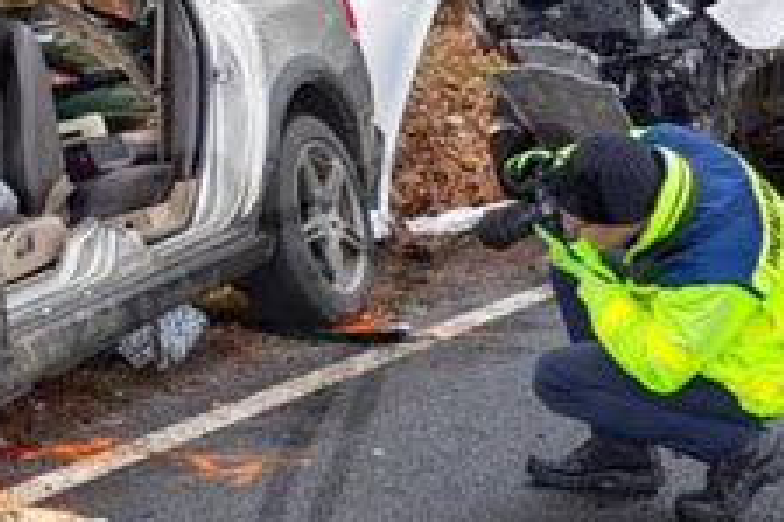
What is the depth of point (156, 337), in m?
6.836
